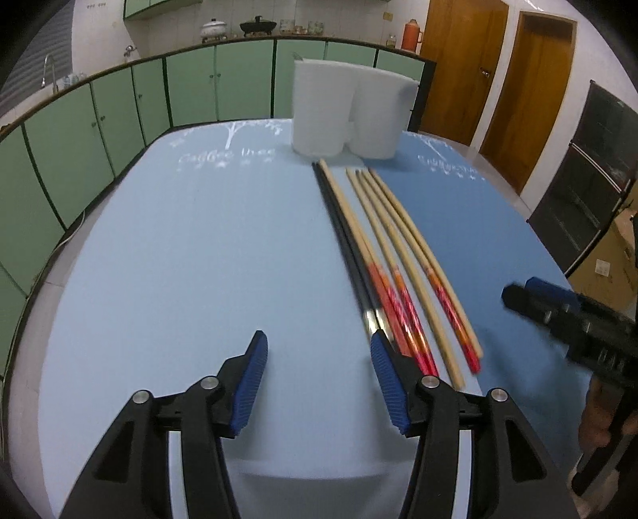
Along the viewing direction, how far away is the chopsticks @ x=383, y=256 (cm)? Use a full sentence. The distance from the camera to the chopsticks @ x=383, y=256 is 18.6 cm.
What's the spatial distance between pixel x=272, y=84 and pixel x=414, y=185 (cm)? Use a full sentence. Pixel x=272, y=84 and pixel x=414, y=185 sit about 181.6 cm from each other.
